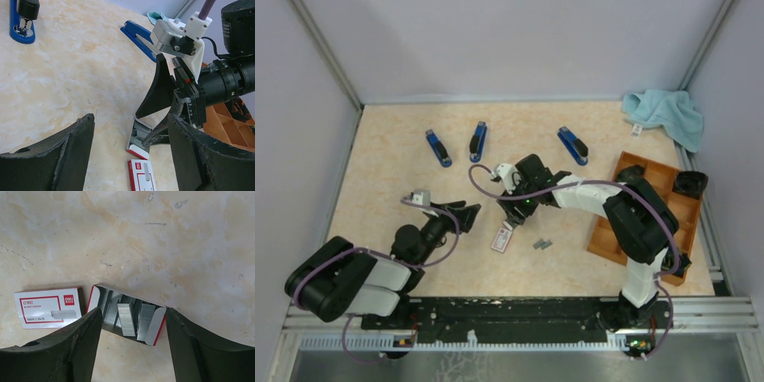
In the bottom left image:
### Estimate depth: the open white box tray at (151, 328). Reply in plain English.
The distance from the camera to the open white box tray at (151, 328) is 0.156 metres.

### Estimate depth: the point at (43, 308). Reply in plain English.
The distance from the camera to the point at (43, 308) is 0.171 metres.

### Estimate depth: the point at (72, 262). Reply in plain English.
The distance from the camera to the point at (72, 262) is 0.168 metres.

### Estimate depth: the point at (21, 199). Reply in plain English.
The distance from the camera to the point at (21, 199) is 0.166 metres.

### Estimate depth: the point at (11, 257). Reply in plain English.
The distance from the camera to the point at (11, 257) is 0.181 metres.

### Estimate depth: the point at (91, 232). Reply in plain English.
The distance from the camera to the point at (91, 232) is 0.158 metres.

